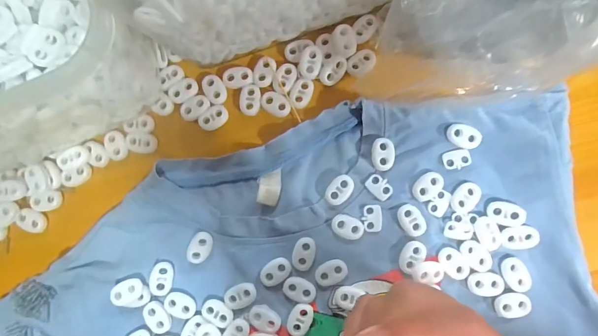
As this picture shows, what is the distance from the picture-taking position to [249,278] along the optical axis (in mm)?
243

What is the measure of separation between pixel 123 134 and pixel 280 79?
4.73 inches

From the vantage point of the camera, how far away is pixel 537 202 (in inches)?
8.98

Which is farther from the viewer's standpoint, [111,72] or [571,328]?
[571,328]

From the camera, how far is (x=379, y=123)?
0.239 metres

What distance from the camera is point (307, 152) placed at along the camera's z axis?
0.811 feet

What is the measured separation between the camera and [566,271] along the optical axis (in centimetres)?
22.6

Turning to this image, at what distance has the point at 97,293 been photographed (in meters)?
0.244

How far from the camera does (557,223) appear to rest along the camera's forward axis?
0.226 meters

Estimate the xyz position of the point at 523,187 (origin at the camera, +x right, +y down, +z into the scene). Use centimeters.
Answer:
(14.8, 1.3, 23.0)

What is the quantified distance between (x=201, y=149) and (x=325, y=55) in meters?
0.113

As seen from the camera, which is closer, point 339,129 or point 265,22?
point 265,22

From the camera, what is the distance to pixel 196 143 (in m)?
0.255

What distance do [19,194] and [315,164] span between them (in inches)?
8.22

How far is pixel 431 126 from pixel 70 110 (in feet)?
0.748

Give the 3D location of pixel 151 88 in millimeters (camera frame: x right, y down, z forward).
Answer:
(-100, -53, 236)

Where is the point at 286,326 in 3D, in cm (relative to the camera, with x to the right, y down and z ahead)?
(-0.8, 10.7, 23.4)

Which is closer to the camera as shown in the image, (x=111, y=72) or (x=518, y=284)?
(x=111, y=72)

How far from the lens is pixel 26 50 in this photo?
194 millimetres

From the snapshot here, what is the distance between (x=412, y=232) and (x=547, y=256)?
0.088m

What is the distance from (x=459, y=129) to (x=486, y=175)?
0.119 feet
